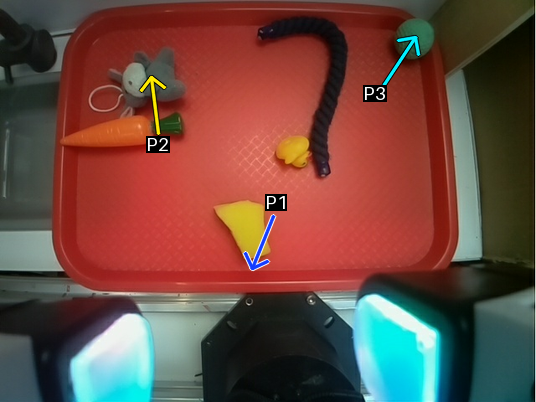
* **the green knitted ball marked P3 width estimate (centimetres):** 4.2
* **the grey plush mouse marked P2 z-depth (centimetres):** 27.6
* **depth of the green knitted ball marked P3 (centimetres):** 27.6
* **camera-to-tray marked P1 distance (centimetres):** 28.1
